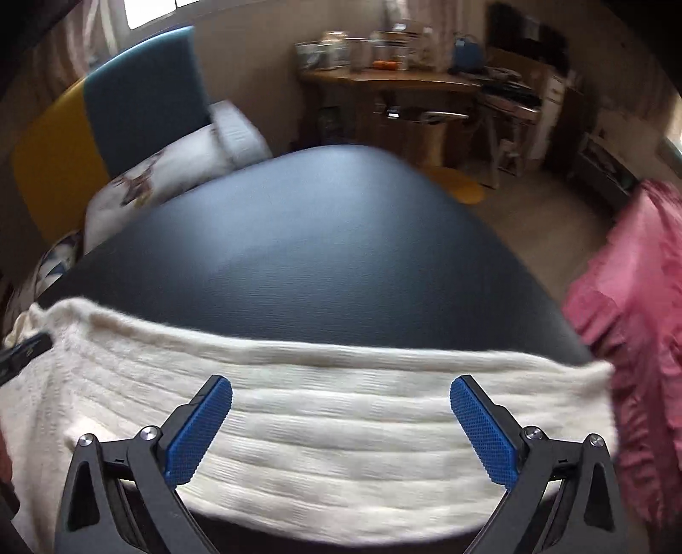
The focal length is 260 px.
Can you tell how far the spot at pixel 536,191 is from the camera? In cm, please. 116 cm
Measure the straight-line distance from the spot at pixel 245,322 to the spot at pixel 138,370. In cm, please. 10 cm
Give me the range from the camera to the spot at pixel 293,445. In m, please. 0.13 m
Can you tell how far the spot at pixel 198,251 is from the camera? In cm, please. 22 cm
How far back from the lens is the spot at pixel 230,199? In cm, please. 26 cm
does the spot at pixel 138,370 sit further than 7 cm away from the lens Yes
